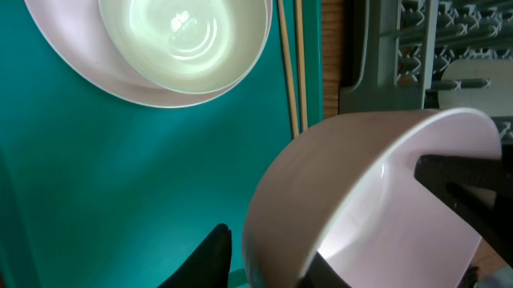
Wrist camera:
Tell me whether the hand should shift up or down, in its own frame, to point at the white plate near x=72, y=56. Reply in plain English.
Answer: For pointing at the white plate near x=72, y=56, the required vertical shift in the tool frame is up.
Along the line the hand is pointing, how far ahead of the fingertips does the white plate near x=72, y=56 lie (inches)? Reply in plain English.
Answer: Moving straight along its axis, the tool tip reaches the level of the white plate near x=72, y=56 after 5.0 in.
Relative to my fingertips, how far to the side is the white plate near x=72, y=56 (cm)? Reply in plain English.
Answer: Seen from the wrist camera, the white plate near x=72, y=56 is offset from the fingertips by 13.5 cm left.
